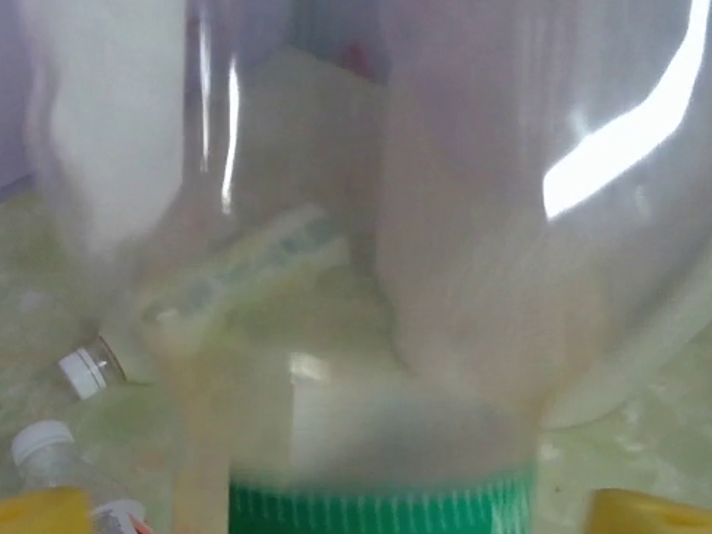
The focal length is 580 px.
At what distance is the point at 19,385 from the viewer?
38.0 cm

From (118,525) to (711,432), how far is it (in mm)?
394

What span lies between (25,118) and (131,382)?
29.9 cm

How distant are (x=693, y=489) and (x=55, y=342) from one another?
451mm

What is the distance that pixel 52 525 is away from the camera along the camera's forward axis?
0.255ft

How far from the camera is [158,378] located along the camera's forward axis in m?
0.380

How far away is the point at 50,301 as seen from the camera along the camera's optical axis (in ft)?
1.420

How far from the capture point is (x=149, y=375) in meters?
0.370

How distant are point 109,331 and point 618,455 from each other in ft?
1.137

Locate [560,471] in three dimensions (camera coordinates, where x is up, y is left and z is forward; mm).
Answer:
(-135, -135, 380)

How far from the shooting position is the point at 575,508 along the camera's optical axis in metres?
0.363

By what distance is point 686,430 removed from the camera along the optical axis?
0.412 meters

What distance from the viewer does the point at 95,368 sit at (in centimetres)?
34.9

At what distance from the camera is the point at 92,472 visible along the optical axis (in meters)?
0.337

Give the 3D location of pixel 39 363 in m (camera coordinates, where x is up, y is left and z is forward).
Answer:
(-0.068, 0.224, 0.394)

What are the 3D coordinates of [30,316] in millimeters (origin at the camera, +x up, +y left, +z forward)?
(-37, 245, 421)

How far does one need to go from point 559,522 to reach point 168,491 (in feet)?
0.795
